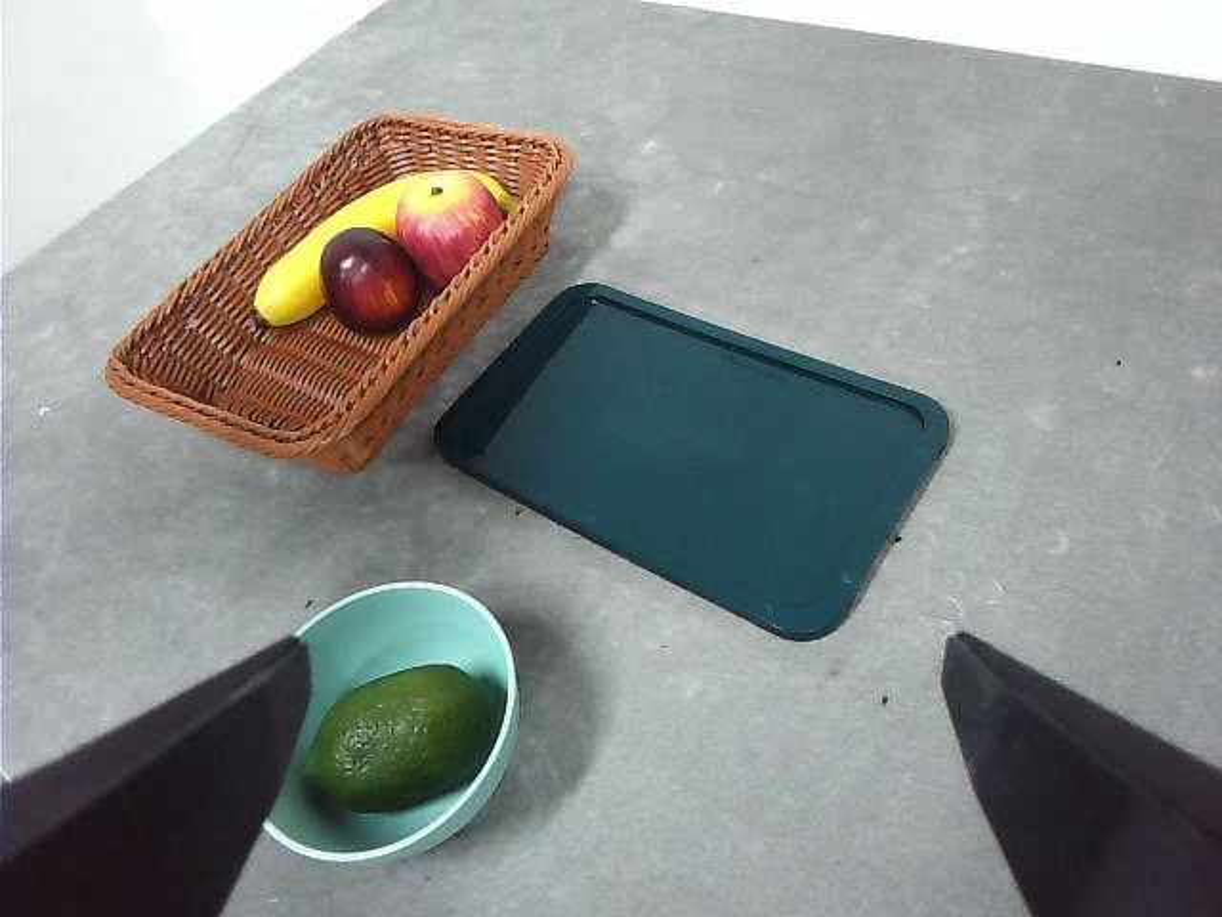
Suppose the length of the dark maroon round fruit at column 371, row 281 minus the length of the dark teal rectangular tray at column 753, row 469 came out below zero. Must something have gone wrong?
No

Is a small cleared corner of the counter enough for the dark maroon round fruit at column 371, row 281 if it's enough for the brown woven wicker basket at column 316, row 390?
Yes

